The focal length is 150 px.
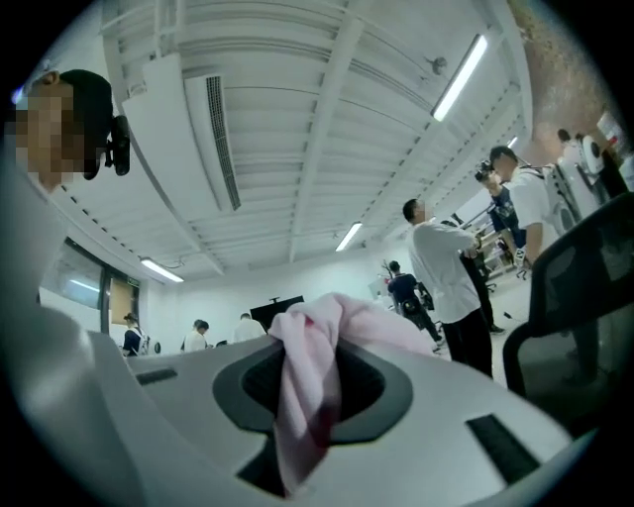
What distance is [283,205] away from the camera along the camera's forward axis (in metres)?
2.368

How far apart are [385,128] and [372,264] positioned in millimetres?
3900

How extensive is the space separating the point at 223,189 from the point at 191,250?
1911mm

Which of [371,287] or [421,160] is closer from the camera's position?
[421,160]

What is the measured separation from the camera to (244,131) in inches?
46.34

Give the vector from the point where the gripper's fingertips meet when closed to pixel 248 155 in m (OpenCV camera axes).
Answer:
(-0.749, -1.119, 1.327)

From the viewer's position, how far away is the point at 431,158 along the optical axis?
2.258 meters

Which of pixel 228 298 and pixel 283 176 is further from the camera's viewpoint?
pixel 228 298

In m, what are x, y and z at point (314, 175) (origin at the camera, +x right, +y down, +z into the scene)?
(-0.016, -0.952, 1.777)

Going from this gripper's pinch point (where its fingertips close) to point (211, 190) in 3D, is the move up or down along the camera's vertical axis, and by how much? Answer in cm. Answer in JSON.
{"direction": "up", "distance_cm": 68.6}

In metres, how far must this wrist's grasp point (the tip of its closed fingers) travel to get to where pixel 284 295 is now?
3.879

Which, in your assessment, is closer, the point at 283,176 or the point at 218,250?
the point at 283,176

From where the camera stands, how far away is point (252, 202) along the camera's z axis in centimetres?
207.9

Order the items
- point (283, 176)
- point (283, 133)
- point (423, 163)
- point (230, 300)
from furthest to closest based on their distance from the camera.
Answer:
point (230, 300) > point (423, 163) > point (283, 176) > point (283, 133)

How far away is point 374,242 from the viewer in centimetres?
494.5

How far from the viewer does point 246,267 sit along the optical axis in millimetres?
3784

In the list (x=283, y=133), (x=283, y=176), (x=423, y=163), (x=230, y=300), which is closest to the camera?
(x=283, y=133)

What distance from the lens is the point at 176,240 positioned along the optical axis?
2076mm

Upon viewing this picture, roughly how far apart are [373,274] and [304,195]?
3614 millimetres

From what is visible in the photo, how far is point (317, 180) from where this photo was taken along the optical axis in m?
2.122

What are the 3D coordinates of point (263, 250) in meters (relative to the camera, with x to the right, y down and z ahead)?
(-1.251, -0.026, 3.446)

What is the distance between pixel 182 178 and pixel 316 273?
3639 millimetres

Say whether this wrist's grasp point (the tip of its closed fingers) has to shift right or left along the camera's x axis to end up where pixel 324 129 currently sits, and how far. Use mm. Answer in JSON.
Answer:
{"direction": "right", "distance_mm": 93}

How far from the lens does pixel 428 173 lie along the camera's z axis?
105.38 inches

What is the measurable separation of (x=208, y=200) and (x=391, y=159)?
272.1cm

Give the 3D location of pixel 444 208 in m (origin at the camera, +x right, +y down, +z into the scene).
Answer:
(4.259, -1.418, 3.990)

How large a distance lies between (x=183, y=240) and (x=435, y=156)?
5.011 metres
